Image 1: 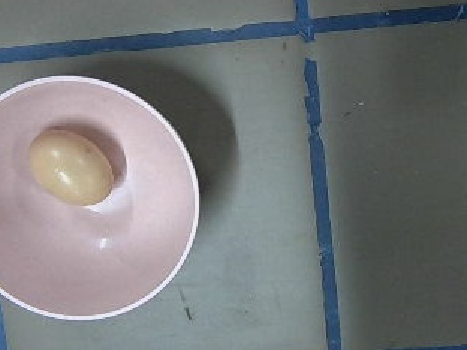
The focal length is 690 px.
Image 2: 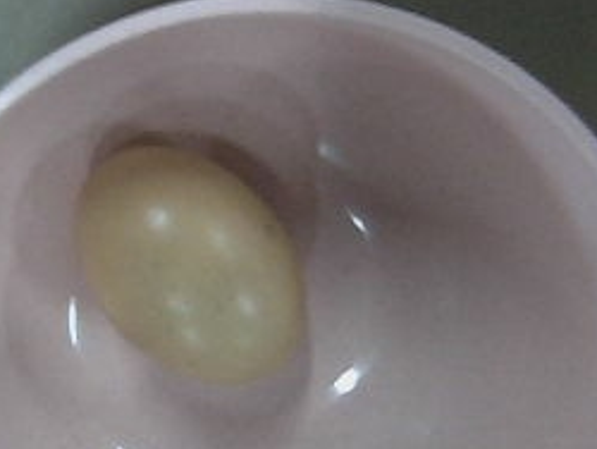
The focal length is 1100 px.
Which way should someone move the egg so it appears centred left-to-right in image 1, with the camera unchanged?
right
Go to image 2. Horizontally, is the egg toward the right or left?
left
